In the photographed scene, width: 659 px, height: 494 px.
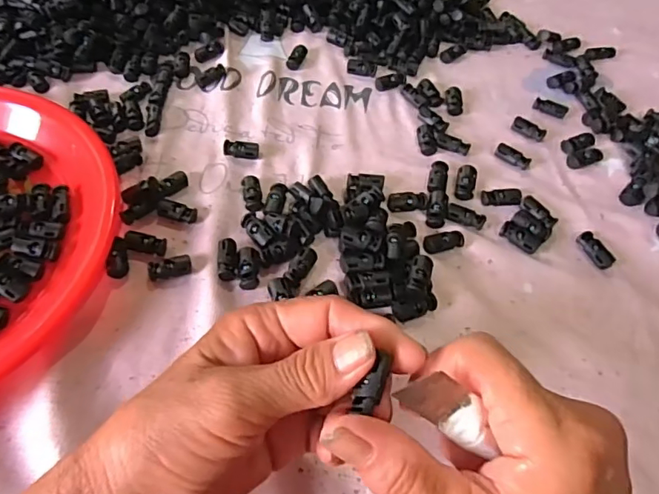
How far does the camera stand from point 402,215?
1.250 ft

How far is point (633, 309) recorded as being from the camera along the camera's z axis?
35.8 centimetres

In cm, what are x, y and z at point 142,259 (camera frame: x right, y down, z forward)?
(-12.3, 0.8, 32.9)

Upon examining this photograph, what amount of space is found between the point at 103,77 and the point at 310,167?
0.20 metres

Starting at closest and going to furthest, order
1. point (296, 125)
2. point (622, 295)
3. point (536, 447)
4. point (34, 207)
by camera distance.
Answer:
point (536, 447) < point (34, 207) < point (622, 295) < point (296, 125)

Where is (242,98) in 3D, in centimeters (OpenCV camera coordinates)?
(-7.4, -12.7, 42.4)

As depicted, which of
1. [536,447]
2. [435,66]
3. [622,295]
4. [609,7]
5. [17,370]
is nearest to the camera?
[536,447]

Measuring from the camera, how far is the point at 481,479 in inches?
7.97

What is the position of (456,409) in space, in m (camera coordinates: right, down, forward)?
(0.046, 0.060, 0.202)

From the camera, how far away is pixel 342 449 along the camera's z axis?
18.7 centimetres

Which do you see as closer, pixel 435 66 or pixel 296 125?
pixel 296 125

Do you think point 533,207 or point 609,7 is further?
point 609,7

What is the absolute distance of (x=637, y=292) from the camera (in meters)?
0.37

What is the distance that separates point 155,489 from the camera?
194 mm

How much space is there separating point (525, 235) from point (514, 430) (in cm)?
20.7

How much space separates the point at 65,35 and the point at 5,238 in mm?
194

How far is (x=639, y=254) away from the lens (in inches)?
15.02

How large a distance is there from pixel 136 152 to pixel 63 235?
0.274 ft

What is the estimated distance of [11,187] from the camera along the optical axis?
0.34m

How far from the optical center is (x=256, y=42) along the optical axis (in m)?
0.47

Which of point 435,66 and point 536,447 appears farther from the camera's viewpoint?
point 435,66

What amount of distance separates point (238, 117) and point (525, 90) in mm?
262

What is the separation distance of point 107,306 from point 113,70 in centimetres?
22.6
